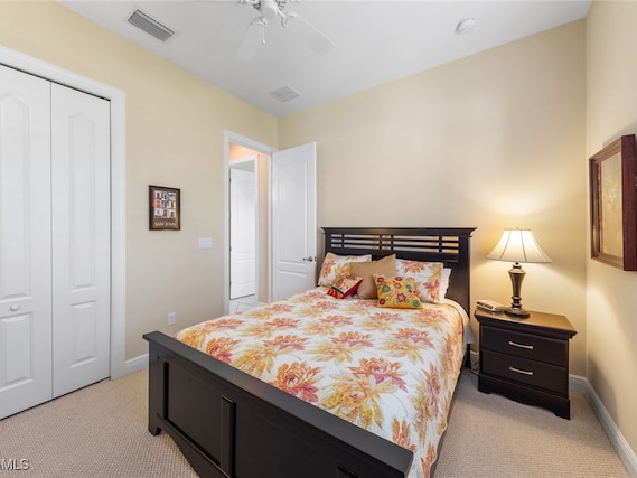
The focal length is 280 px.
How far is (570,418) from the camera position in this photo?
2022mm

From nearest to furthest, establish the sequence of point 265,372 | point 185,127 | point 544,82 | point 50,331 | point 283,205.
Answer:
point 265,372, point 50,331, point 544,82, point 185,127, point 283,205

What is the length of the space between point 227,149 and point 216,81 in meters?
0.74

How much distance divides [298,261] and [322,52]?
7.63 feet

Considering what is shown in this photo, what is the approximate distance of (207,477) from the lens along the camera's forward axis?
1.40 m

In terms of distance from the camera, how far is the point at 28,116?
6.45 feet

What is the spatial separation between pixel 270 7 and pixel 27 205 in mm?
2133

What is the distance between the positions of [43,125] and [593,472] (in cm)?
410

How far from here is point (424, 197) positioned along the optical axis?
3041 mm

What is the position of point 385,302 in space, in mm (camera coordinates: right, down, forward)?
(555, 533, 2391)

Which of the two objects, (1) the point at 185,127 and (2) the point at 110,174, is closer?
(2) the point at 110,174

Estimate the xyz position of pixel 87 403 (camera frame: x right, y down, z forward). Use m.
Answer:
(-1.74, 1.24, 2.09)

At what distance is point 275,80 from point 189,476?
11.4 ft

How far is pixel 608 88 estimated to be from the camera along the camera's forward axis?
1951mm

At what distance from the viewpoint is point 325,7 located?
214cm

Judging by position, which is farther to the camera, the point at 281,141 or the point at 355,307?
the point at 281,141

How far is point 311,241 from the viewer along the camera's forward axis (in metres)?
3.57

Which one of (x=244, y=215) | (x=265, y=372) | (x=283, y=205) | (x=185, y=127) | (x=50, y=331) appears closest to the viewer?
(x=265, y=372)

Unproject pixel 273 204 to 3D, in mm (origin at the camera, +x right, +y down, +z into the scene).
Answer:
(-634, -484, 3965)

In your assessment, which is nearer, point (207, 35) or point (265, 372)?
point (265, 372)

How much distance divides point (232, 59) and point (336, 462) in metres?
3.26

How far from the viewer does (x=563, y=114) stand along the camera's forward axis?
243 cm

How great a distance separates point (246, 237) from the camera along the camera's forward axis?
5564 mm
